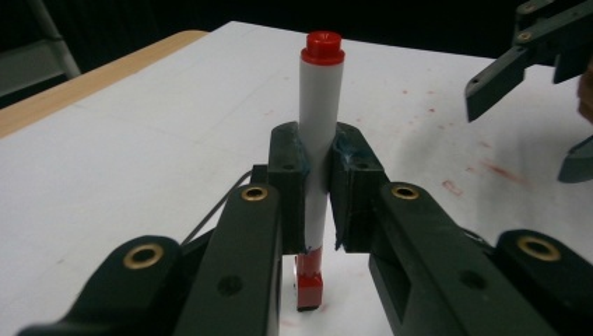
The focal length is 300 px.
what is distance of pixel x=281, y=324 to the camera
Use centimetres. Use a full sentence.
The estimated depth of pixel x=281, y=324 from the camera is 13.9 centimetres.
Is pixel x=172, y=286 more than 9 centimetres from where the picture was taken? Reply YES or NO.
NO
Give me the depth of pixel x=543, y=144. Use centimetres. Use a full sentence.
Pixel x=543, y=144 sits 24.5 centimetres from the camera.
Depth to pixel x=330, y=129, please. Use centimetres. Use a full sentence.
From the viewpoint of this photo, pixel x=330, y=129 is 9.3 centimetres away.
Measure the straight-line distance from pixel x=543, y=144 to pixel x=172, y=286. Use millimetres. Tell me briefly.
Straight-line distance, pixel x=543, y=144 to pixel x=172, y=286: 295 millimetres.
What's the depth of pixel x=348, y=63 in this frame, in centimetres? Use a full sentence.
Pixel x=348, y=63 is at a depth of 36.7 centimetres.
